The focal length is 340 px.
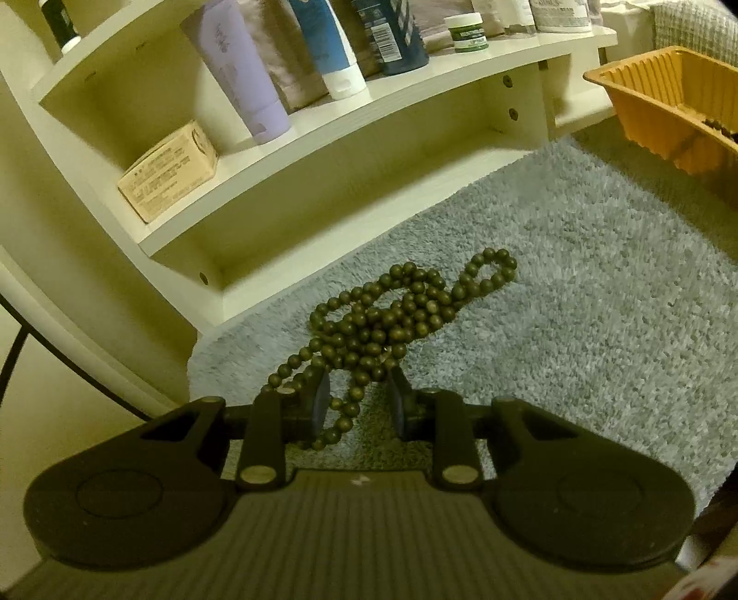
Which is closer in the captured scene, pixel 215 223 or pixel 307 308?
pixel 307 308

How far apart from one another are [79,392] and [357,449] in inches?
10.95

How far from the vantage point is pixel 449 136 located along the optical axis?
0.30 meters

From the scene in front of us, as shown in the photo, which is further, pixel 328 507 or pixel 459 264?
pixel 459 264

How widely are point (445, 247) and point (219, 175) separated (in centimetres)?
14.8

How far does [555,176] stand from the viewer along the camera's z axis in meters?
0.21

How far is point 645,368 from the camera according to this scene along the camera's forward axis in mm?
110

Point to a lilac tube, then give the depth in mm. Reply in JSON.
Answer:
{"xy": [240, 69], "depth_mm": 166}

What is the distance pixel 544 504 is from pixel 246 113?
230mm

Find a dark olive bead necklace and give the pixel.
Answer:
(392, 309)

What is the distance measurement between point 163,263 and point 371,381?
0.496 feet

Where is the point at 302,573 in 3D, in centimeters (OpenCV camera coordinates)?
(-0.8, 3.9, 3.6)

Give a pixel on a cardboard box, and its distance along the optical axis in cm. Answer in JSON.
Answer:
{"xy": [170, 170], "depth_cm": 18.1}

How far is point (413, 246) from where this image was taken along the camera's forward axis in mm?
219

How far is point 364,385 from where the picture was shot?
164 millimetres

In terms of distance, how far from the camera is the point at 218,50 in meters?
0.16

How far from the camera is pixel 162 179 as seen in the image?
0.597 feet

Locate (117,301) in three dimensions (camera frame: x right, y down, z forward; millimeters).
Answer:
(-245, 9, 285)

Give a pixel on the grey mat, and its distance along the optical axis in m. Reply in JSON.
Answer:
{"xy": [576, 295], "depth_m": 0.150}

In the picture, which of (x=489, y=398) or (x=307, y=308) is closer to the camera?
(x=489, y=398)

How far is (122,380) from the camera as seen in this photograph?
283 millimetres
